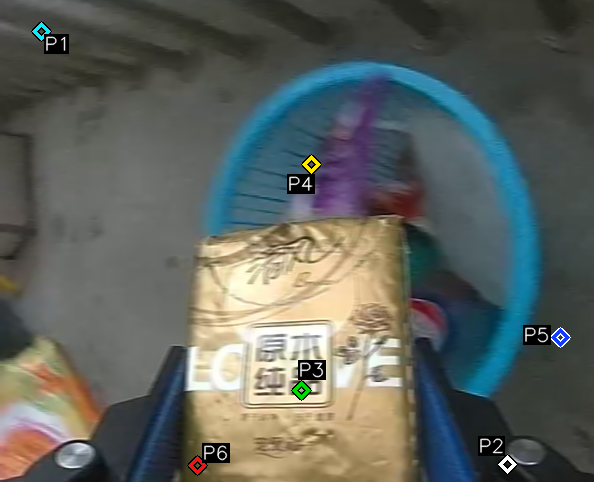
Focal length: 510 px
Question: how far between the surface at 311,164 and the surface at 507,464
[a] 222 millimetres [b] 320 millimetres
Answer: b

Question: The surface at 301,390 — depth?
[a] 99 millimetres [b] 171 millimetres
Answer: a

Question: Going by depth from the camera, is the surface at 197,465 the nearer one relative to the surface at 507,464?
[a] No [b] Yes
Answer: a

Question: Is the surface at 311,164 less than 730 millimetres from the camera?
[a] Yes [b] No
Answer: a

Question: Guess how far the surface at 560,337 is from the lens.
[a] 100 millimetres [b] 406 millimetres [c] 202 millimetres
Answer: b

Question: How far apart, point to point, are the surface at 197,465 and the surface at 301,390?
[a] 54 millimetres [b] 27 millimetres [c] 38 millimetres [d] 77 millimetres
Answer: b

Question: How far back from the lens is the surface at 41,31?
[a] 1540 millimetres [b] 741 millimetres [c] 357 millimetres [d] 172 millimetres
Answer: b

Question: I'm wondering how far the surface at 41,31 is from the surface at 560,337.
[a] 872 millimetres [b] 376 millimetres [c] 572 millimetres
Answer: a

